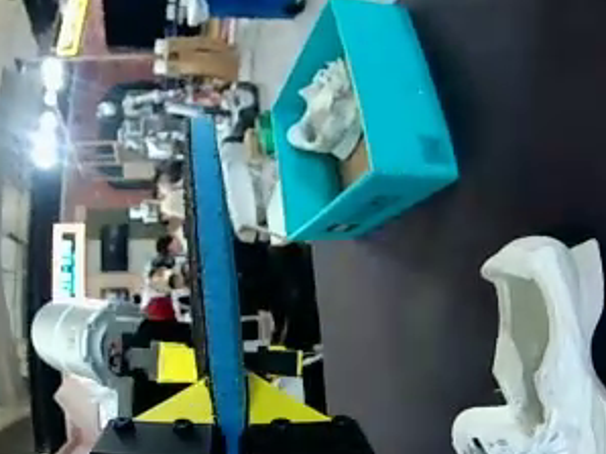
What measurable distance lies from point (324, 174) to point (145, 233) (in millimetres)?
6695

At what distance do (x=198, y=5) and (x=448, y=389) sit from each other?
314.4cm

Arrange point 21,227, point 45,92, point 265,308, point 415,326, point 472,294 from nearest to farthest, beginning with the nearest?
point 472,294, point 415,326, point 265,308, point 45,92, point 21,227

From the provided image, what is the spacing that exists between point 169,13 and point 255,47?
256.2 centimetres

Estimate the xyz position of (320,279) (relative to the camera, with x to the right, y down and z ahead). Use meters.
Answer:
(0.044, 0.130, 1.056)

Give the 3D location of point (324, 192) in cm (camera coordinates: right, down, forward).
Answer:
(4.5, -7.2, 89.4)

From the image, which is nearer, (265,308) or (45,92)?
(265,308)

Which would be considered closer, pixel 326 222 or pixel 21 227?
pixel 326 222

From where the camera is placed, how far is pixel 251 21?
4.50m

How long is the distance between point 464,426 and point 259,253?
177.0 cm

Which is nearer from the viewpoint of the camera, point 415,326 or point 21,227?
point 415,326

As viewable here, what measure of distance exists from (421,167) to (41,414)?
26.758 feet

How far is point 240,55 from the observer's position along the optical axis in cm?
509.1

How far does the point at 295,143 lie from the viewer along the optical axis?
0.84 metres

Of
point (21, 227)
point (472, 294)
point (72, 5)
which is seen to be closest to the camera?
point (472, 294)

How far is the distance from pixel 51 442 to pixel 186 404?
27.555 ft

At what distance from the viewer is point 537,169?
429mm

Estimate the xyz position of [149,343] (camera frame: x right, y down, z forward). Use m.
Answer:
(-0.126, 0.098, 0.332)

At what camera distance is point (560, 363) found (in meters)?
0.30

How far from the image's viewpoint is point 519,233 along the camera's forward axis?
46.1 centimetres

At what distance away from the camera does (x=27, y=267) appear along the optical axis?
6529 millimetres

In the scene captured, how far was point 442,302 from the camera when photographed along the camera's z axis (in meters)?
0.60

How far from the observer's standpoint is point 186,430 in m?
0.08
